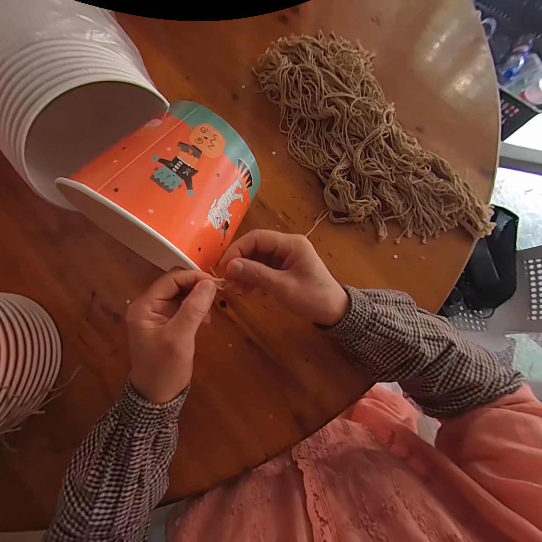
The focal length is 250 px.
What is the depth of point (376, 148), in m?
0.341
